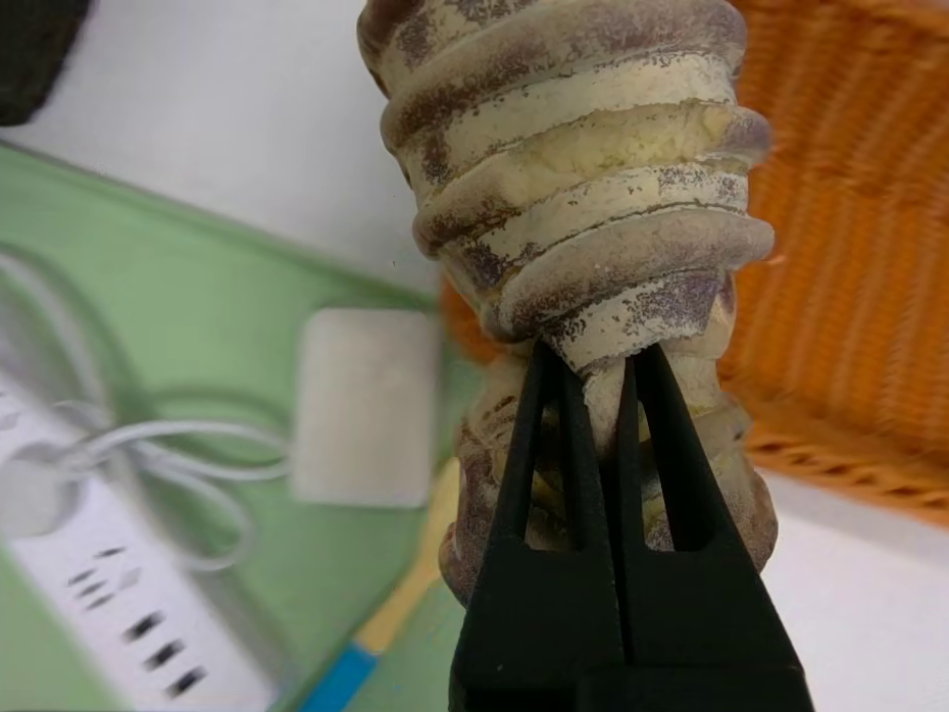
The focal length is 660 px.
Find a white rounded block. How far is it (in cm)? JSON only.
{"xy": [368, 409], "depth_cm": 28.4}
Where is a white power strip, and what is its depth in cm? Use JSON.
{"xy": [6, 448], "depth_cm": 27.1}
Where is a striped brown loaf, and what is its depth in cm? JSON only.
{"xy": [577, 195], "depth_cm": 9.4}
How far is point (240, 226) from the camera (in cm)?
31.9
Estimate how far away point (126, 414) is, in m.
0.306
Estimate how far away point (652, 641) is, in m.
0.063
